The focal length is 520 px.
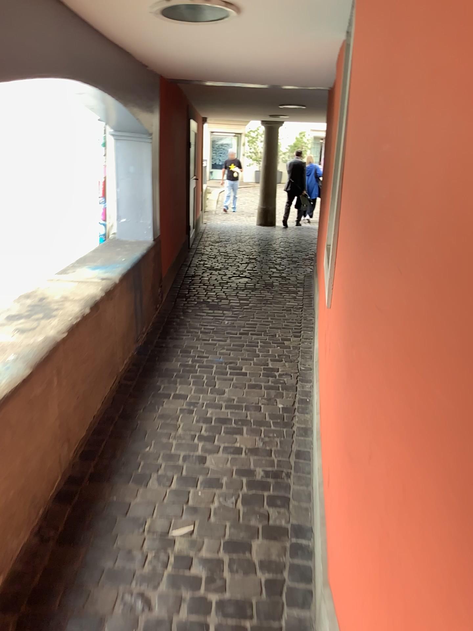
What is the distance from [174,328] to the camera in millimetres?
4285

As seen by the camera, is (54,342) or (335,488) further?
(54,342)

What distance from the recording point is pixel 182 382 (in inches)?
128

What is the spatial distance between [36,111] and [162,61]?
1529 mm

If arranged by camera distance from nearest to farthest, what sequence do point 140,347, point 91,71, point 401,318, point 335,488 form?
point 401,318 < point 335,488 < point 91,71 < point 140,347

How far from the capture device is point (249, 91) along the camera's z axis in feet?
15.8

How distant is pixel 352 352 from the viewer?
4.23ft

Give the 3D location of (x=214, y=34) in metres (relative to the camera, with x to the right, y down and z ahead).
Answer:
(-0.11, -1.39, 2.66)

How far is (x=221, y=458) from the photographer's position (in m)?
2.42

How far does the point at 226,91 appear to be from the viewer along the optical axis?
190 inches

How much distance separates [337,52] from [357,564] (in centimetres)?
292

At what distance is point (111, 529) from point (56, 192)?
344 centimetres

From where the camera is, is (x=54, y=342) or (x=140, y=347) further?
(x=140, y=347)

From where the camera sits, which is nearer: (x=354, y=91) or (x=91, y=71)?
(x=354, y=91)

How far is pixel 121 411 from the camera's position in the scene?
284cm

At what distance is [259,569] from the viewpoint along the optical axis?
1.77m

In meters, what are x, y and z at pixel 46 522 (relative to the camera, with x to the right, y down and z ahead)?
(-0.71, 0.80, 1.97)

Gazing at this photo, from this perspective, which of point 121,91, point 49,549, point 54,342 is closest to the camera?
point 49,549

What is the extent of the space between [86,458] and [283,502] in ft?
2.98

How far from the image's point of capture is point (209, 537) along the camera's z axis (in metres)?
1.91

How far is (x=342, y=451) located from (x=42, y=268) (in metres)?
3.96

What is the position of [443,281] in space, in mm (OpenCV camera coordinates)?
(283, -38, 714)

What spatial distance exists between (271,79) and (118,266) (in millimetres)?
2110
